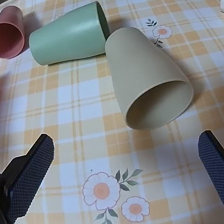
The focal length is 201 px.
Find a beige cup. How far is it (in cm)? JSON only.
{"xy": [147, 79], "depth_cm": 16.4}
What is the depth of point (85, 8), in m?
0.24
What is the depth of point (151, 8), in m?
0.33
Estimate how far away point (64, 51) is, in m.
0.25
